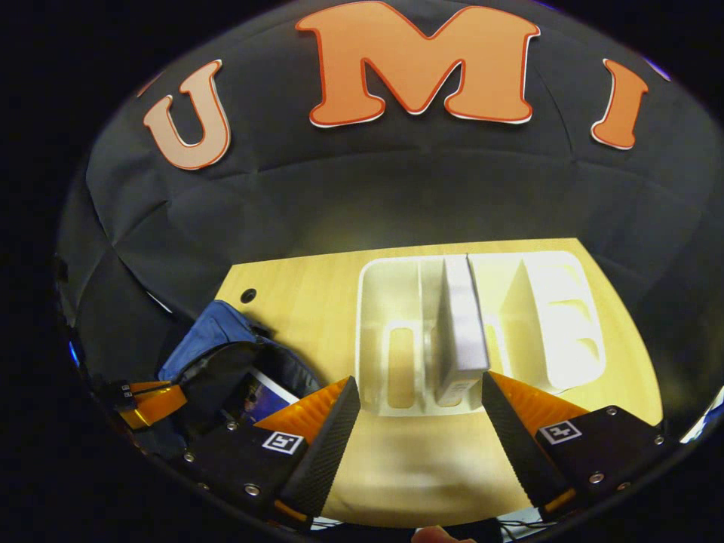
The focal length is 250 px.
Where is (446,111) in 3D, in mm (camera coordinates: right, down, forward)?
(117, -289, 288)

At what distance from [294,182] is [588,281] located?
752 mm

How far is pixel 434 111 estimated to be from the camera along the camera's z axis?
29.2 centimetres

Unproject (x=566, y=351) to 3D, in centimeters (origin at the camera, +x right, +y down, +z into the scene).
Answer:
(25.9, 12.0, 21.6)

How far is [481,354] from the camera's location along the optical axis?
0.176 meters

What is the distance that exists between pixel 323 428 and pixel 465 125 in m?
0.452

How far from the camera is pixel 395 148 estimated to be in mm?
369

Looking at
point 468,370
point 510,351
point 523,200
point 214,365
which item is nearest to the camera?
point 468,370

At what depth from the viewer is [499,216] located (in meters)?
0.493

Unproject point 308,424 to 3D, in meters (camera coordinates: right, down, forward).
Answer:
(-0.029, 0.078, 0.089)

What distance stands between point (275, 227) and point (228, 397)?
0.442 meters

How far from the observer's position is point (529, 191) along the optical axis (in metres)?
0.403

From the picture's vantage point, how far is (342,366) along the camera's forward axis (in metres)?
0.436

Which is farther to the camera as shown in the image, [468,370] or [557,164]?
[557,164]

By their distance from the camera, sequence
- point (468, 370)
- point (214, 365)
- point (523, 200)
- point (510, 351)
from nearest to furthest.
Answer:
1. point (468, 370)
2. point (214, 365)
3. point (510, 351)
4. point (523, 200)

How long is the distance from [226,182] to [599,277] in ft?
3.157

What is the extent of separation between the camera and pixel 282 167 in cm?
41.9

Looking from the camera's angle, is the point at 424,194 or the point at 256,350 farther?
the point at 424,194

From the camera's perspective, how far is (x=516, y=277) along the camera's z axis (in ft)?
1.085

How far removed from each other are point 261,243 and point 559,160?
0.746 meters

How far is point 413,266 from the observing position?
352 millimetres

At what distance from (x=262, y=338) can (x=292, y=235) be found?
30.9cm

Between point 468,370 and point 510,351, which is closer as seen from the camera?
point 468,370
